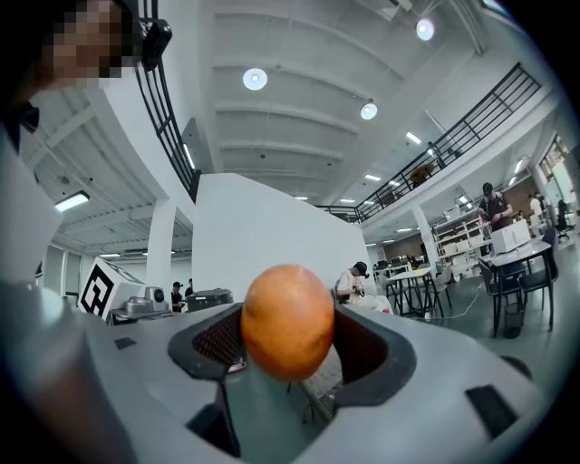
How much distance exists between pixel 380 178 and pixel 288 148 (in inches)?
195.83

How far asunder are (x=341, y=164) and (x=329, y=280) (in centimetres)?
566.1

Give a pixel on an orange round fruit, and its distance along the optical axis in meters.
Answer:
[287,320], 0.094 meters

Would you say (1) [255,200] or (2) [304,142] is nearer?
(1) [255,200]

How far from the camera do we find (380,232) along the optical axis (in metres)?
5.499

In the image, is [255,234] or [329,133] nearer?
[255,234]

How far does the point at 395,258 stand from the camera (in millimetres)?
6009

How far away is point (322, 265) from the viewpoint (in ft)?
8.507

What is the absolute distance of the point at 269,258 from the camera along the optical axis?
2.342 meters

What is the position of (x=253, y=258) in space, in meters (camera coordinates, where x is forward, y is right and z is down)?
(2.262, -0.627, 0.388)

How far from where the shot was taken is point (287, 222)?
2.670 metres

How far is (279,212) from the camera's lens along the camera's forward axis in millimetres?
2691

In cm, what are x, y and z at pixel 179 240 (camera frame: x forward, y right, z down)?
(316.8, -303.5, 12.8)

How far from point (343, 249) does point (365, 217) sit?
3.398 metres

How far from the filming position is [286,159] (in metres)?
5.209

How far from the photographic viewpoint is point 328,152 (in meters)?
5.208

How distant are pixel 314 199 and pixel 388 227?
14.514 ft

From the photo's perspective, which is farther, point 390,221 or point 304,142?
point 304,142
